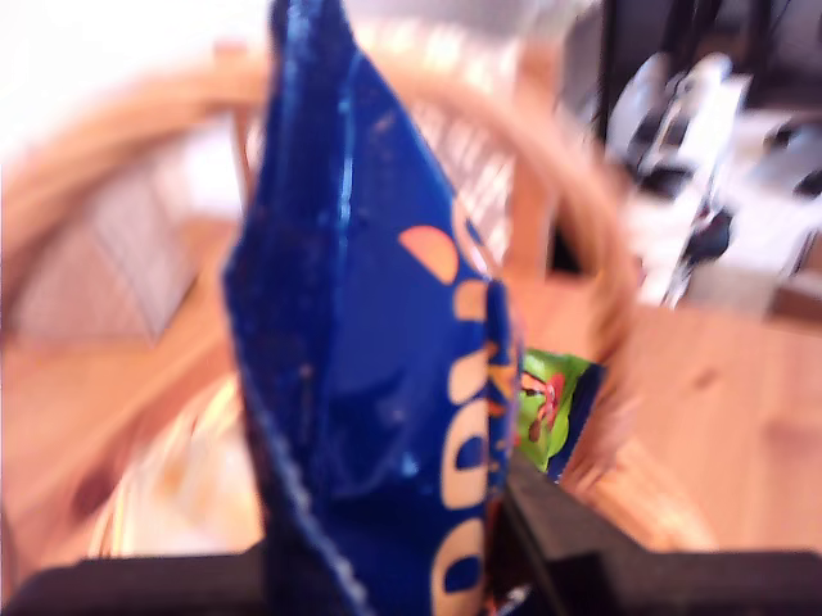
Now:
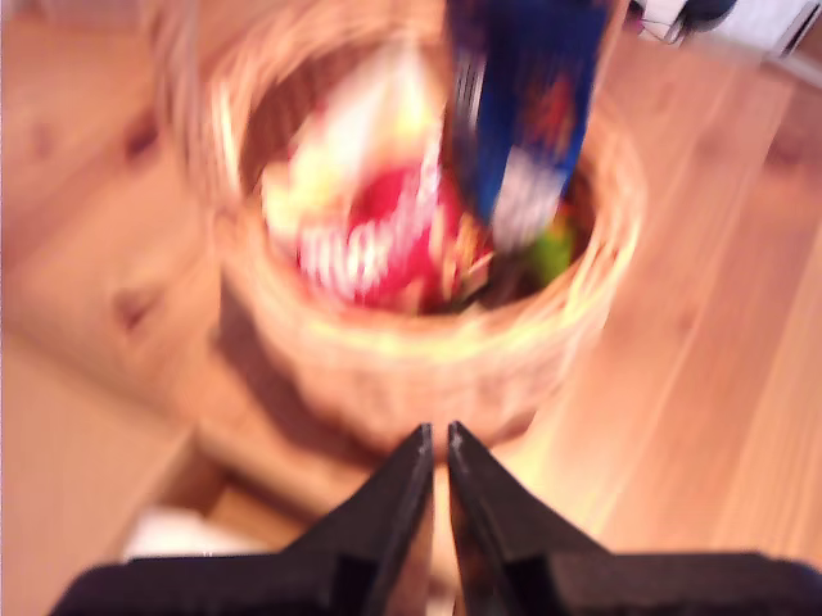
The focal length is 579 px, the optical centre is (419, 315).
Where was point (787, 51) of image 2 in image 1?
[796, 271]
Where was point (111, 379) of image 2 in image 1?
out of view
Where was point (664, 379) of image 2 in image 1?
out of view
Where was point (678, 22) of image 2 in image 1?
[684, 264]
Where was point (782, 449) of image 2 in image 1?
out of view
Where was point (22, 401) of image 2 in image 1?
out of view
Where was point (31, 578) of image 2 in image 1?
out of view
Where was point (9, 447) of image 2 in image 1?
out of view
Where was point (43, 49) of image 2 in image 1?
[15, 383]
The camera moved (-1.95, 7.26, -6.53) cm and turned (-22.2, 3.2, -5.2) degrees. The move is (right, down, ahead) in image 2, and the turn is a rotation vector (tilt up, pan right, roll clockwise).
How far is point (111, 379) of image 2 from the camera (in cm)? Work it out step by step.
Match in image 1: out of view, so can't triangulate
Depth ≈ 26.6 cm
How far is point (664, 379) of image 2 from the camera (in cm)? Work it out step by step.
Match in image 1: out of view, so can't triangulate
Depth ≈ 32.5 cm
